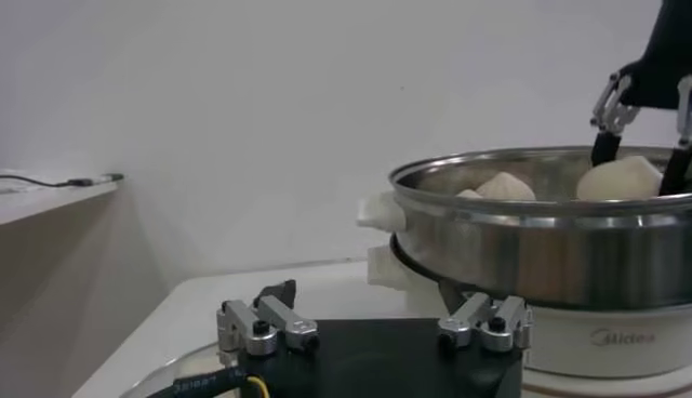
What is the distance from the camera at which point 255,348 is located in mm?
147

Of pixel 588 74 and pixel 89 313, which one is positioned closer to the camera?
pixel 588 74

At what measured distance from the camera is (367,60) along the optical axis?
0.62m

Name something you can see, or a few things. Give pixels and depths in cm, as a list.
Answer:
- steamer (540, 254): 22.8 cm

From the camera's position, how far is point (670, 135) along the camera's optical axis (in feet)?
2.21

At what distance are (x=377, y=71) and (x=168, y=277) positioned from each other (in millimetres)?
565

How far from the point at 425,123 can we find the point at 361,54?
0.17m

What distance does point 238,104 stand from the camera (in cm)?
62.9

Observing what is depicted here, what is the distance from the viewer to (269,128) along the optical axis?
0.64m

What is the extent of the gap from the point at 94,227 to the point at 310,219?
411mm

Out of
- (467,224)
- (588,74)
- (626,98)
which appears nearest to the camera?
(467,224)

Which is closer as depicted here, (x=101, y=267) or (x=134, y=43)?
(x=134, y=43)

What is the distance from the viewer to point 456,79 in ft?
2.09

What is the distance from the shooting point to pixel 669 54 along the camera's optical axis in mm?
302

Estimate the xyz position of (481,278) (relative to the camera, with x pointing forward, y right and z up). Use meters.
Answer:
(0.256, 0.095, -0.055)

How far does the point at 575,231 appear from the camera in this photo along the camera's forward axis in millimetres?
216

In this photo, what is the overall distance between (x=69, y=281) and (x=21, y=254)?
9.7 centimetres

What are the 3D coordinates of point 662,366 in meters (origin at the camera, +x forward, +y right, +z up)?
(0.236, 0.209, -0.109)
